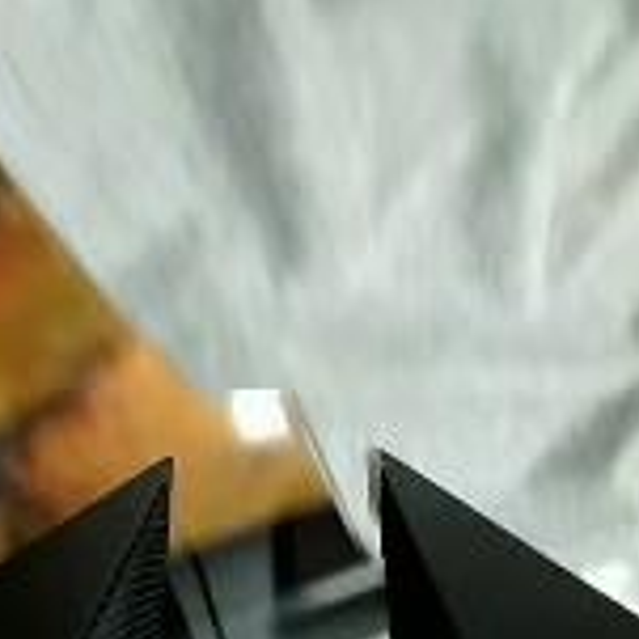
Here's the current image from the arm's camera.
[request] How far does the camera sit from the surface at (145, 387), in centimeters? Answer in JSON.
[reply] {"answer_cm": 28.7}
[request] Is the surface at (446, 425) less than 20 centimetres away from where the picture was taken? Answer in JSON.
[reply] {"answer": false}
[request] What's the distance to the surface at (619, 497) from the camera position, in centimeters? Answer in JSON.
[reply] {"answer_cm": 39.1}
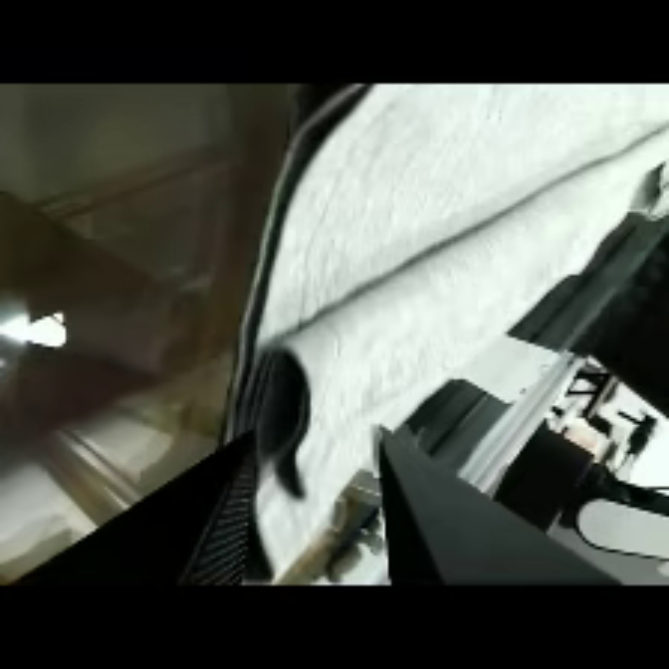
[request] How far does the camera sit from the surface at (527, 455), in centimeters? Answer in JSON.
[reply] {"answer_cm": 80.3}
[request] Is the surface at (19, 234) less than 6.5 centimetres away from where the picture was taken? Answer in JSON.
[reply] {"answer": false}
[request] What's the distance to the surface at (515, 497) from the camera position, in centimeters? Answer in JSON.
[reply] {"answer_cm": 81.0}
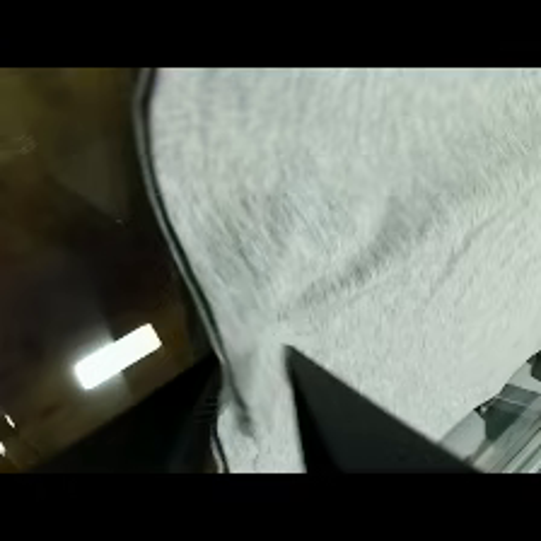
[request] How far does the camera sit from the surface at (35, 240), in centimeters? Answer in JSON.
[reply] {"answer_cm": 13.8}
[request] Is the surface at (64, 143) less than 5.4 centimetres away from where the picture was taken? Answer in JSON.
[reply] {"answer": false}
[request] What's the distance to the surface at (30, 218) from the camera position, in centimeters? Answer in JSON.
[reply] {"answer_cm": 13.5}
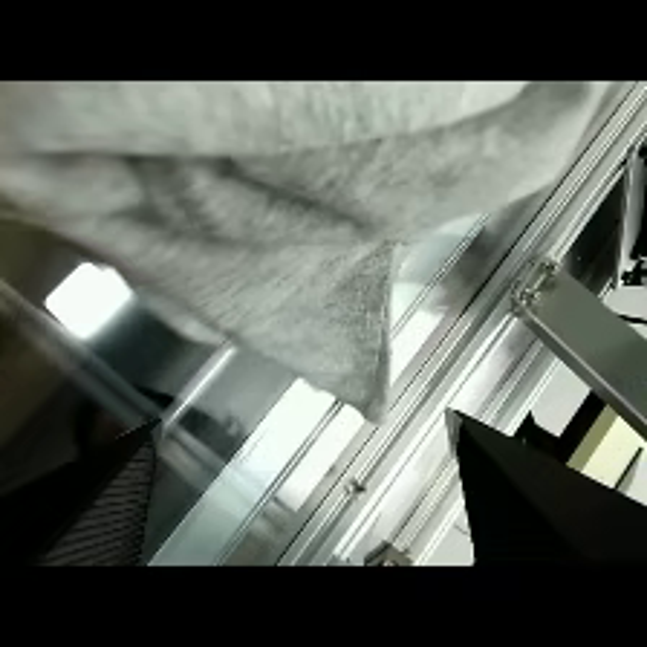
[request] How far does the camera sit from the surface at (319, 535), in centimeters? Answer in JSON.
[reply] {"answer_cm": 33.3}
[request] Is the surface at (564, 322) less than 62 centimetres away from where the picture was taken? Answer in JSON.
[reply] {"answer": true}
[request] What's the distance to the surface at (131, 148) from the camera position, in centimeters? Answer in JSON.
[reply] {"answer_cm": 18.2}
